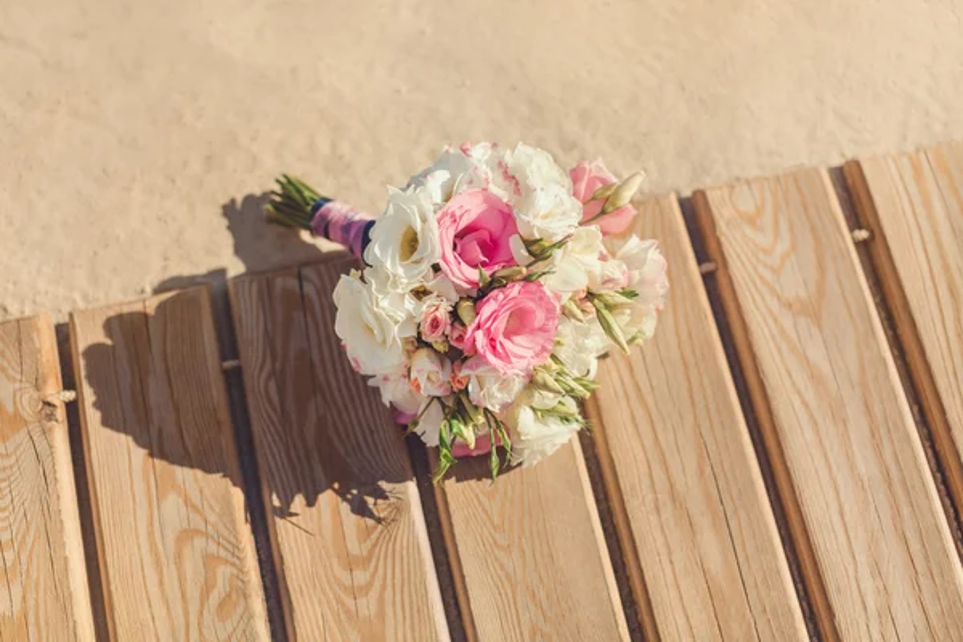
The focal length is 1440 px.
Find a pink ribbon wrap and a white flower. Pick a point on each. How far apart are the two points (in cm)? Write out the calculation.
Pink ribbon wrap: at (342, 225), depth ≈ 109.6 cm
White flower: at (644, 284), depth ≈ 98.8 cm
Offset in the image plane ≈ 22.2 cm
Depth offset = 109.6 - 98.8 = 10.8 cm
Distance = √(offset in the image plane² + depth offset²) = √(22.2² + 10.8²) = 24.7 cm
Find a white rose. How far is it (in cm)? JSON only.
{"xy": [405, 239], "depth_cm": 92.2}
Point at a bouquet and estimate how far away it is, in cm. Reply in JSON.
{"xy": [488, 294], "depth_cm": 90.9}
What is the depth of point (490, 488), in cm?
107.7
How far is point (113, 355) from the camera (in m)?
1.092
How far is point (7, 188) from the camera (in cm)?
116.5
